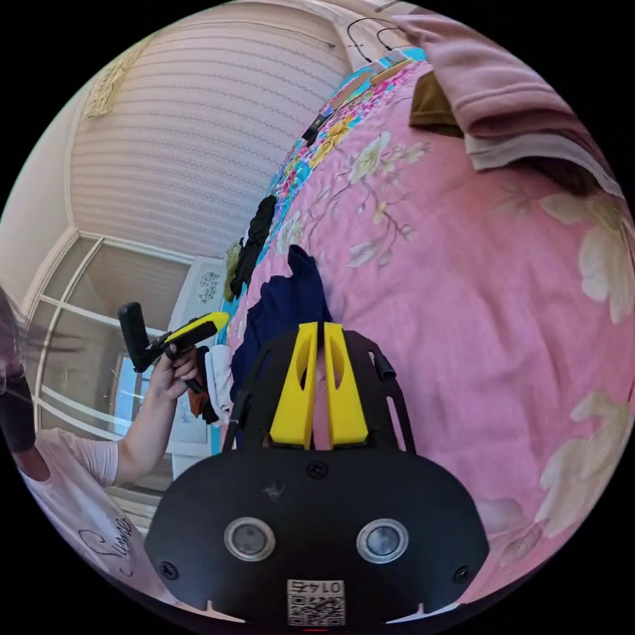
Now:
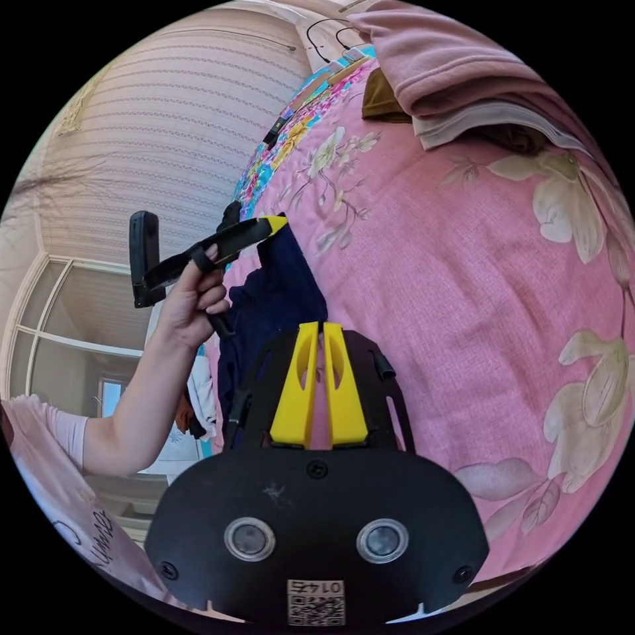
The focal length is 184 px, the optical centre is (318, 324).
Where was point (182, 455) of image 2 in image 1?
[192, 438]
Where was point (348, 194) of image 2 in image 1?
[391, 208]
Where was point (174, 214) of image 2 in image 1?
[208, 203]
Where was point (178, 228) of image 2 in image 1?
[212, 217]
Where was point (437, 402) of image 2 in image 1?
[453, 438]
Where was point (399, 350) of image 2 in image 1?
[425, 382]
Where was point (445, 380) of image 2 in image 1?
[464, 419]
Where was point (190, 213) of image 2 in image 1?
[224, 203]
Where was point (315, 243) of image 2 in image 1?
[349, 253]
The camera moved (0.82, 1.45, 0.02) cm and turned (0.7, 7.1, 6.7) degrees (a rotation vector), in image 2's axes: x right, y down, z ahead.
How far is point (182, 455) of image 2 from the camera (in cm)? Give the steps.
Same point in image 1: (192, 438)
Lens distortion: too large to triangulate
Depth ≈ 85.7 cm
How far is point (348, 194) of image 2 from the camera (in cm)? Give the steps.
Same point in image 1: (391, 208)
Lens distortion: too large to triangulate
Depth ≈ 17.1 cm
